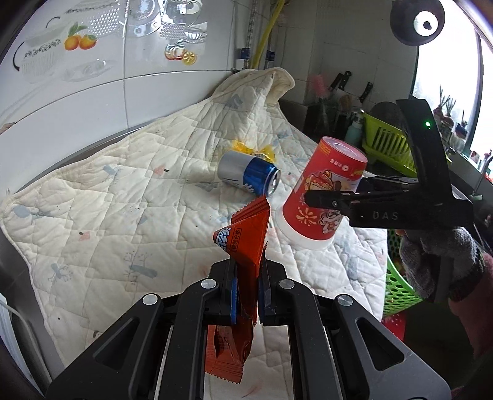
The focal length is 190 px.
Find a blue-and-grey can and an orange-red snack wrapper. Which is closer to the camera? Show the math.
Blue-and-grey can: pixel (252, 174), depth ≈ 33.2 cm
Orange-red snack wrapper: pixel (242, 239), depth ≈ 9.1 cm
Depths: 9.1 < 33.2
Answer: orange-red snack wrapper
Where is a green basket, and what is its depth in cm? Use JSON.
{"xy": [384, 143], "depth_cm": 53.8}
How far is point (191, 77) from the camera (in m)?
0.388
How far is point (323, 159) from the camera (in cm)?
17.0
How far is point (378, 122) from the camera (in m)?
0.510
